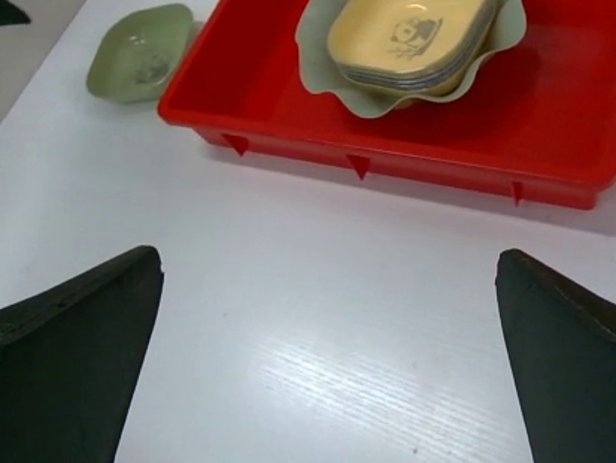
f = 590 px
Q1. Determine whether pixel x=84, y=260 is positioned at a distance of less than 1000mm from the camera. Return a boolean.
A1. true

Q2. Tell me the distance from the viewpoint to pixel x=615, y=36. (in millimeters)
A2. Around 506mm.

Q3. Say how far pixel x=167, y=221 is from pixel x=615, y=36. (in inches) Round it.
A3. ~19in

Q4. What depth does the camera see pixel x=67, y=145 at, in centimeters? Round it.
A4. Close to 75cm.

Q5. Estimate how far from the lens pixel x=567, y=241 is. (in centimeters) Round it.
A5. Its depth is about 45cm.

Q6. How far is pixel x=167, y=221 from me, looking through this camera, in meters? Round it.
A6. Its depth is about 0.63m.

